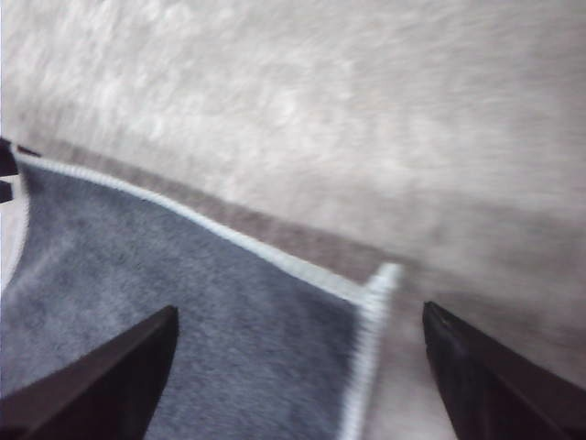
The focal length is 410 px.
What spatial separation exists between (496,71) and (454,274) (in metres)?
0.06

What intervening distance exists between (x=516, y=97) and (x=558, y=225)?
0.04m

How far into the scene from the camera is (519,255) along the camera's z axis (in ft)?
0.38

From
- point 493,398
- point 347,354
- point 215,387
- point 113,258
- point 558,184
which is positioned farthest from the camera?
point 113,258

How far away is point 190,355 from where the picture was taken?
0.18 m

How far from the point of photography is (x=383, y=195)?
0.14 m

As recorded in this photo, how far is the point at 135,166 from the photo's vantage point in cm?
22.3

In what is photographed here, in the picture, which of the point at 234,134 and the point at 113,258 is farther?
the point at 113,258

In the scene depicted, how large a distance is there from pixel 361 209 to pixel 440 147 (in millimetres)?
33

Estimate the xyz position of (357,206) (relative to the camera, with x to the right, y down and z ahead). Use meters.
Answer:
(0.020, -0.004, 0.147)

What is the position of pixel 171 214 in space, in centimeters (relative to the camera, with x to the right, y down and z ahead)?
(-6.3, -0.2, 20.0)

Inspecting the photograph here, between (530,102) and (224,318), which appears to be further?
(224,318)

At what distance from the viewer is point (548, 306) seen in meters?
0.11

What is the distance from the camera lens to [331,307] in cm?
14.5

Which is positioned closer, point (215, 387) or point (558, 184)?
point (558, 184)

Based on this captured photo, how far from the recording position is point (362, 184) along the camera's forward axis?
0.483 feet

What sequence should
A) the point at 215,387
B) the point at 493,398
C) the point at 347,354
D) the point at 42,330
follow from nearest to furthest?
the point at 493,398
the point at 347,354
the point at 215,387
the point at 42,330

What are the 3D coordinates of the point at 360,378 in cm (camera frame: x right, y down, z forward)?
(1.9, 5.2, 13.6)

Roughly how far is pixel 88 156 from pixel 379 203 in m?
0.19

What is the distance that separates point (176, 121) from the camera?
0.692 feet

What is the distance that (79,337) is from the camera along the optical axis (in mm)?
224

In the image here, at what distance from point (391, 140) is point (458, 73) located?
0.097ft

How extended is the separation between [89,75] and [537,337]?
11.03 inches
